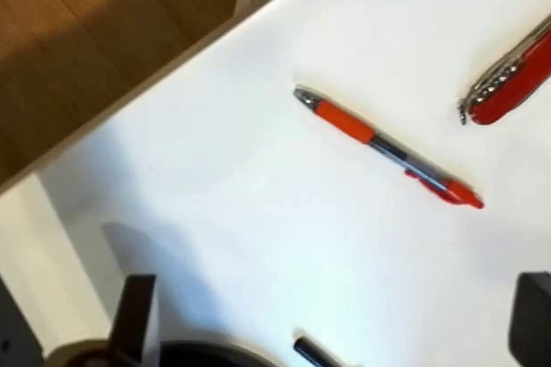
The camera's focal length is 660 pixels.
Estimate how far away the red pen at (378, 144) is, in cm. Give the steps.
Actual size ~ 14.2 cm
Edge pixels: (293, 92), (481, 207)
Size in the image = sqrt((481 - 293)**2 + (207 - 92)**2) = 220 px
Distance from the camera = focal length * actual size / size in the image = 660 * 14.2 / 220 = 42.6 cm
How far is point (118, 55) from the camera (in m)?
1.20
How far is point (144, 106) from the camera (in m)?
0.41
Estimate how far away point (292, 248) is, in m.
0.45
